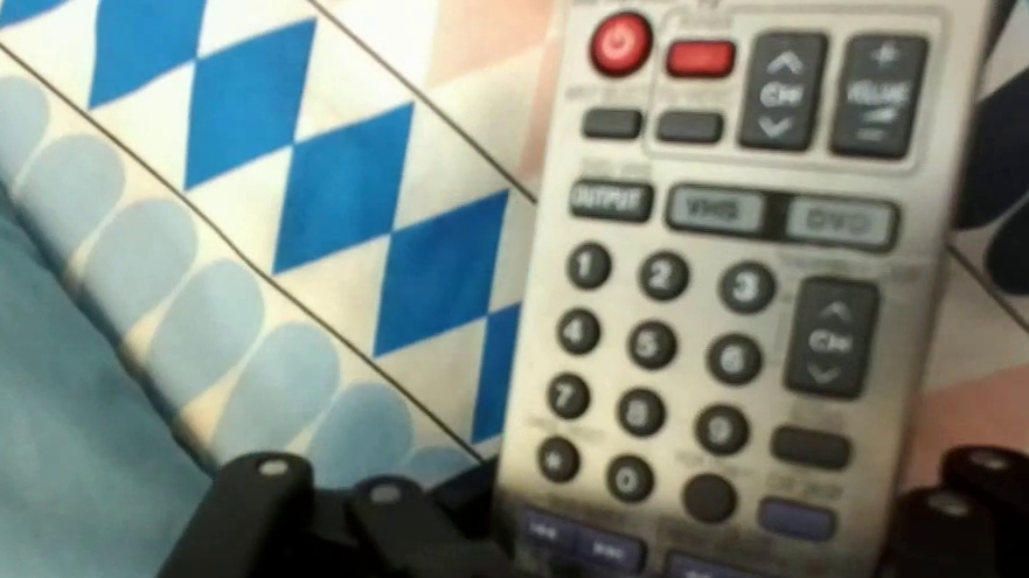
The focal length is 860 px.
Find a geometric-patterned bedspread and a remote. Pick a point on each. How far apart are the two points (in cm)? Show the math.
Geometric-patterned bedspread: at (245, 77), depth ≈ 16.9 cm
Remote: at (770, 86), depth ≈ 9.6 cm
Gap in the image plane ≈ 7.7 cm
Depth gap = 16.9 − 9.6 = 7.3 cm
Distance = √(gap in the image plane² + depth gap²) = √(7.7² + 7.3²) = 10.6 cm
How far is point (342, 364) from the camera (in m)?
0.170
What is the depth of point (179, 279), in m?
0.170
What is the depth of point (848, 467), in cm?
9.7
